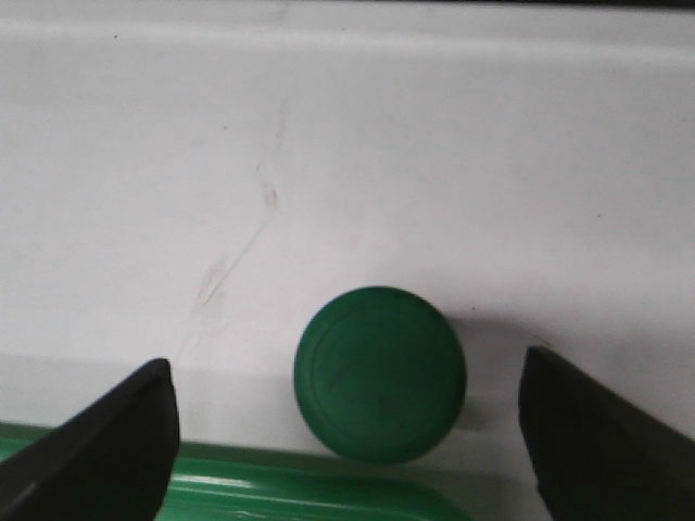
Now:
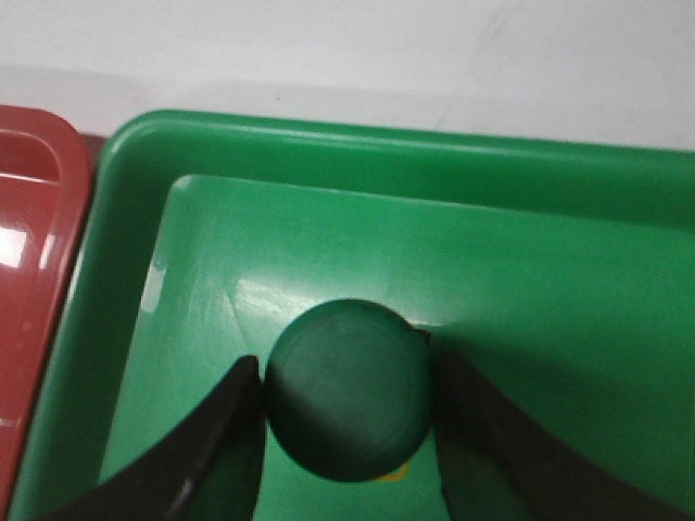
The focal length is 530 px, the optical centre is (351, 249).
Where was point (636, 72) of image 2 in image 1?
hidden
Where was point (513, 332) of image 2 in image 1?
out of view
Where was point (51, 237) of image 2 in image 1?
out of view
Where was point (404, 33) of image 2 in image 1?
[114, 323]
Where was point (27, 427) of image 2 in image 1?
out of view
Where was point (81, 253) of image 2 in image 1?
out of view
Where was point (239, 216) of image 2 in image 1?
out of view
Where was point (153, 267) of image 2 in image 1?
out of view
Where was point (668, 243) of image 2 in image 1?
out of view
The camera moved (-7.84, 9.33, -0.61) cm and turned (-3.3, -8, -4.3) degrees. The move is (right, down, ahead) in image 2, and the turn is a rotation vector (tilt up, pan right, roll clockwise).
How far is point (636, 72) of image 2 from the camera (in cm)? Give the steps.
In image 1: hidden, so can't triangulate
Depth by eye ≈ 18.5 cm
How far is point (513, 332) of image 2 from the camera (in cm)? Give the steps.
In image 1: out of view, so can't triangulate
Depth by eye ≈ 18.5 cm
